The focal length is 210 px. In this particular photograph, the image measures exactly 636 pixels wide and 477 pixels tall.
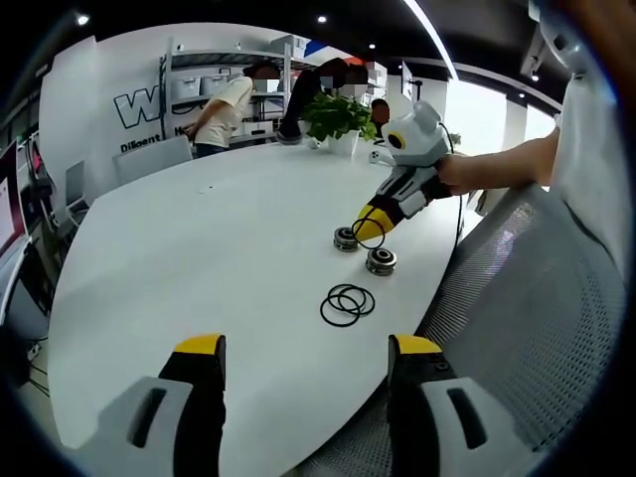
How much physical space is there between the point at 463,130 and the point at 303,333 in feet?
18.543

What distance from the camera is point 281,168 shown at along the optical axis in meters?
0.692

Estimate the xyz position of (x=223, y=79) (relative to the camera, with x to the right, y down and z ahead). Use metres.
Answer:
(-0.970, -1.732, 1.548)

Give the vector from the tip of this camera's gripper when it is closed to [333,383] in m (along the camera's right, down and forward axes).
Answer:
(0.012, 0.063, 0.038)

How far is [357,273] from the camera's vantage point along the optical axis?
272 millimetres

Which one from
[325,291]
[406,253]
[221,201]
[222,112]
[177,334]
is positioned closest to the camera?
[177,334]

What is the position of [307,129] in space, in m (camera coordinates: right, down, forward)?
(-0.036, -0.534, 0.885)

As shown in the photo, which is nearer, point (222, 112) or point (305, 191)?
point (305, 191)

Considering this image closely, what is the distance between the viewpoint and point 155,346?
158 mm

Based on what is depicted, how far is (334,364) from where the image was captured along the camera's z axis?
6.69 inches

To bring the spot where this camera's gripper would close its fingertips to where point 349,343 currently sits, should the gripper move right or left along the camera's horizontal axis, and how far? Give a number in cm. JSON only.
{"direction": "right", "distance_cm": 3.0}

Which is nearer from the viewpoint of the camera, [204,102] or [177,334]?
[177,334]

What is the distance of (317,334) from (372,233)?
5.32 inches

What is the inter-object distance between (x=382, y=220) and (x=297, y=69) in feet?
10.931

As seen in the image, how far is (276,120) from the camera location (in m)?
2.590

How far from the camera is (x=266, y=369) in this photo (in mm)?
162

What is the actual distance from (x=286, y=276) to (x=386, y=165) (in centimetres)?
74.3

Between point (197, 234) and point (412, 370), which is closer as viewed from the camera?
point (412, 370)

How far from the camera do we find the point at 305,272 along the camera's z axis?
27.1 cm

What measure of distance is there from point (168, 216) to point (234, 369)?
0.400 metres

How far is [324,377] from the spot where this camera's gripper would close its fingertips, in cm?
7.4

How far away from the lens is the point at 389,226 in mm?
244

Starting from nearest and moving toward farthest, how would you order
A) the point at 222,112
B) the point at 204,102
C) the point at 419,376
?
the point at 419,376 → the point at 222,112 → the point at 204,102

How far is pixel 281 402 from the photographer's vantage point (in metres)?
0.137

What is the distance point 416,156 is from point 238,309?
279mm

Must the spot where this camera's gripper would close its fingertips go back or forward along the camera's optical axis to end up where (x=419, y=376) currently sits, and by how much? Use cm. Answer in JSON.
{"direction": "back", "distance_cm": 5.1}

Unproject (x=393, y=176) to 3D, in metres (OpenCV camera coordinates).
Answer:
(0.112, -0.096, 0.277)
